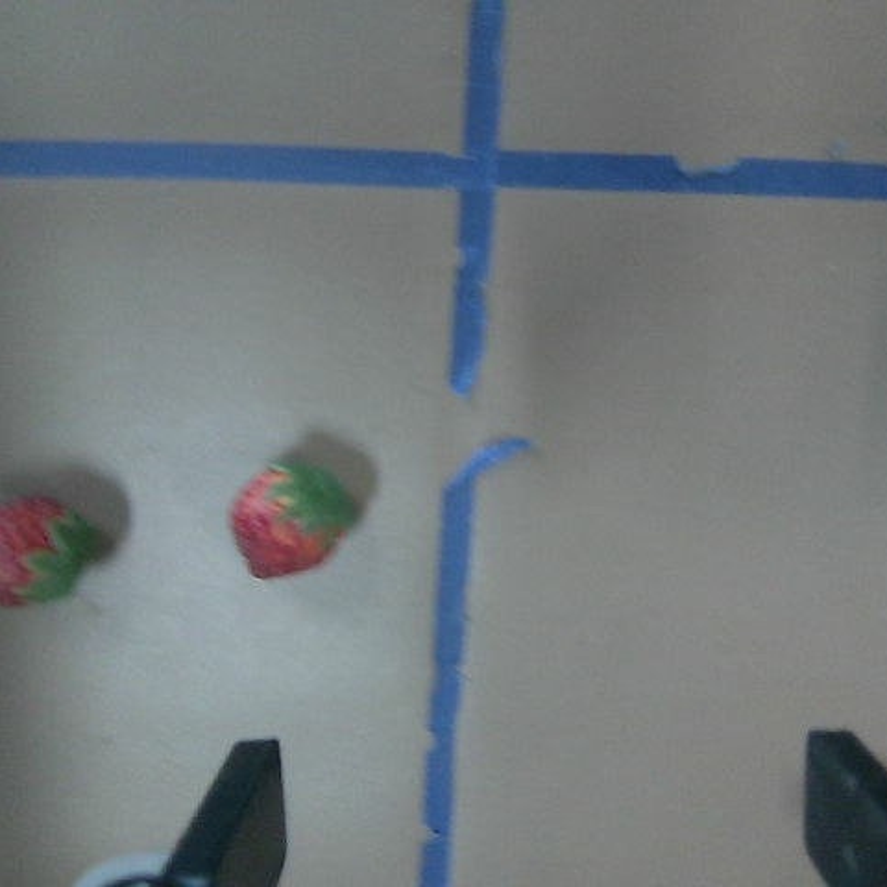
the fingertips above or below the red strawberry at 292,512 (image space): Below
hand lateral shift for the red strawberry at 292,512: Left by 6.1 centimeters
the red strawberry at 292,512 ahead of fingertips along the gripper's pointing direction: 7.0 centimeters
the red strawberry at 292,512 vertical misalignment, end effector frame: Up by 3.3 centimeters
